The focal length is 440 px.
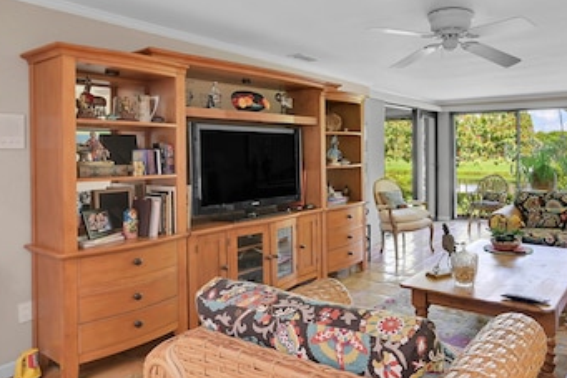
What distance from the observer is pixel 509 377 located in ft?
4.09

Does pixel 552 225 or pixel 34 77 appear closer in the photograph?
pixel 34 77

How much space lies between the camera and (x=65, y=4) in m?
3.09

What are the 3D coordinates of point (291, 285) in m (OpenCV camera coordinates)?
(0.11, 0.85, 4.04)

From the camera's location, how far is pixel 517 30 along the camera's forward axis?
3.07 m

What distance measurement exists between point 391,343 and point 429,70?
13.8 feet

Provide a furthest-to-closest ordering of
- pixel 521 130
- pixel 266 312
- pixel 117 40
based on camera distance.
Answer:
1. pixel 521 130
2. pixel 117 40
3. pixel 266 312

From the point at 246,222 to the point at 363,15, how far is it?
5.96ft

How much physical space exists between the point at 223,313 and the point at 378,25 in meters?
2.49

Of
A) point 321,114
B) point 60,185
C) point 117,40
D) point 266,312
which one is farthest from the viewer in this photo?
point 321,114

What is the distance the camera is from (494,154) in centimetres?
751

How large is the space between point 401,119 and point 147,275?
5.46 meters

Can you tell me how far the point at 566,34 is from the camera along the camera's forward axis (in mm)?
3134

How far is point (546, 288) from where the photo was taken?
2499 mm

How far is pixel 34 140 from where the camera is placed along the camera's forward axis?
9.92 ft

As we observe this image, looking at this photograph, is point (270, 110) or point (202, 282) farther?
point (270, 110)

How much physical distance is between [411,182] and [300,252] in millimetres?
4057

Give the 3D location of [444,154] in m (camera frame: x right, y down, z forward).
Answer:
(3.03, -0.65, 7.86)

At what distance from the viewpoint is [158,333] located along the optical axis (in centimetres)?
315

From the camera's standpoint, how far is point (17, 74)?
117 inches

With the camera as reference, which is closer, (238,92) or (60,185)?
(60,185)

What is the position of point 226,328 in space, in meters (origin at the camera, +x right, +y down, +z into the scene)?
(-0.16, 0.45, 1.54)

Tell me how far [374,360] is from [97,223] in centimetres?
233
